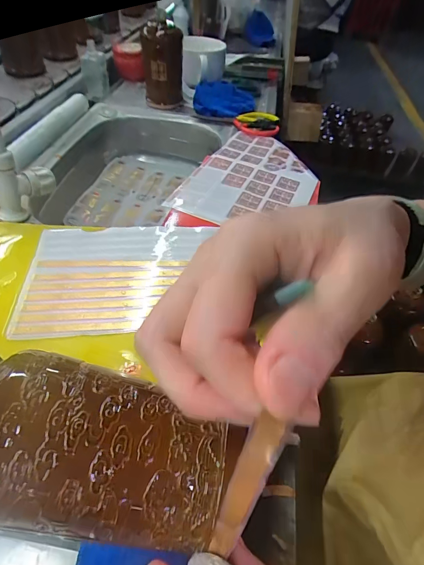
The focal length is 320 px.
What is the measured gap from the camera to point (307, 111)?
0.98m

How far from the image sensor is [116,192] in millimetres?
695

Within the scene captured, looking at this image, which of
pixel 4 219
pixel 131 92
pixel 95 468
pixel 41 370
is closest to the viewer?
pixel 95 468

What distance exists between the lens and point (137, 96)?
863 mm

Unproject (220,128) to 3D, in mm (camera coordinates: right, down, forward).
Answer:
(20, -355, 750)

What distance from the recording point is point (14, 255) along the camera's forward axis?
16.66 inches

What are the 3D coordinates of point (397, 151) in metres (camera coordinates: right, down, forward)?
(1.152, -0.814, 2.015)

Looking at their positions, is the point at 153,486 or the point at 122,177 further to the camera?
the point at 122,177

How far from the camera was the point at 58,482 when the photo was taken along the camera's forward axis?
0.16 meters

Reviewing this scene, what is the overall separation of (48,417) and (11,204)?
0.40 metres

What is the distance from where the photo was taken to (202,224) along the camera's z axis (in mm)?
482

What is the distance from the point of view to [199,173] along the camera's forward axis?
58.6cm

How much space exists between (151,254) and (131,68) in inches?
28.44

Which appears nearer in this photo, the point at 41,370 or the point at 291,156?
the point at 41,370

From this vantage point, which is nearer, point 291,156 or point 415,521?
point 415,521

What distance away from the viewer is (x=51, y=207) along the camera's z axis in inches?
36.92

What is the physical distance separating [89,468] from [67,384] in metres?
0.04

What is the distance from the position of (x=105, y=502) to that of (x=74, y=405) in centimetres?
4.9

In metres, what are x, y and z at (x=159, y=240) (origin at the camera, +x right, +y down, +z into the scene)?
(-0.071, -0.057, 0.446)

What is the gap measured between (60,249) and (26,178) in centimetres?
12.6

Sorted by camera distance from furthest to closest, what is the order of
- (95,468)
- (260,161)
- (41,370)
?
(260,161) > (41,370) > (95,468)

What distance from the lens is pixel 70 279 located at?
398 mm

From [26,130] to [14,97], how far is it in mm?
179
